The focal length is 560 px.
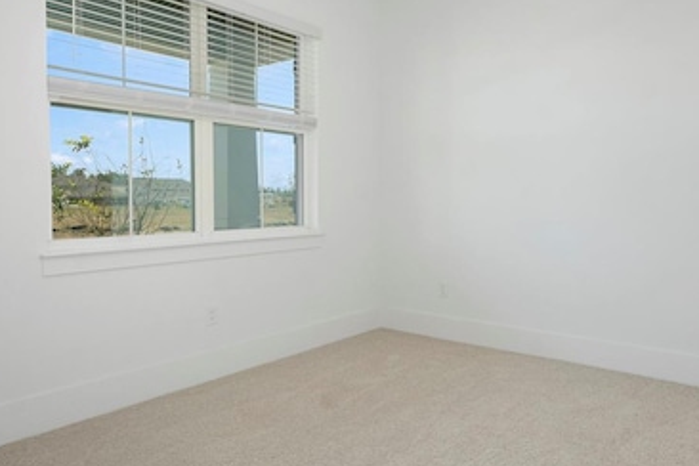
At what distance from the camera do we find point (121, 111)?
126 inches

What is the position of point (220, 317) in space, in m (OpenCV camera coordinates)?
(-0.78, 0.52, 3.65)

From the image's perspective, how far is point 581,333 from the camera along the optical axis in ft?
11.9

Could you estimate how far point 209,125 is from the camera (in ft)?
11.9

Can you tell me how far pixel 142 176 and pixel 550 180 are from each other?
102 inches

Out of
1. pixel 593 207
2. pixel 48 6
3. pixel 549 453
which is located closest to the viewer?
pixel 549 453

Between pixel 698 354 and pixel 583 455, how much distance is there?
4.32ft

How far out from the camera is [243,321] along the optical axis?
3784 mm

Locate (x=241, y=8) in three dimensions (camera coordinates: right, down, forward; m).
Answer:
(-0.68, -1.46, 3.62)

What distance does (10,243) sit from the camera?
2767 mm

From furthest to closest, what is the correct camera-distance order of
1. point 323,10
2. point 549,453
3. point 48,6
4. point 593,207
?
point 323,10, point 593,207, point 48,6, point 549,453

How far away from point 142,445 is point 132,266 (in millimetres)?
956

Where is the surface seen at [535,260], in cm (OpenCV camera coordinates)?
(132, 19, 382)

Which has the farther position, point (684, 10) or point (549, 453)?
point (684, 10)

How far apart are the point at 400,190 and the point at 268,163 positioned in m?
1.16

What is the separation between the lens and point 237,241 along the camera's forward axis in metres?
3.73

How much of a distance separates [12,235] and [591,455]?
9.08ft

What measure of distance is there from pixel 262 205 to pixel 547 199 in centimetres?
199

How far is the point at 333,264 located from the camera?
4.40 metres

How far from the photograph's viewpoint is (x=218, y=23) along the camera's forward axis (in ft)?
11.8

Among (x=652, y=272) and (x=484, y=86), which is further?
(x=484, y=86)

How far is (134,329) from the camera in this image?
324 cm
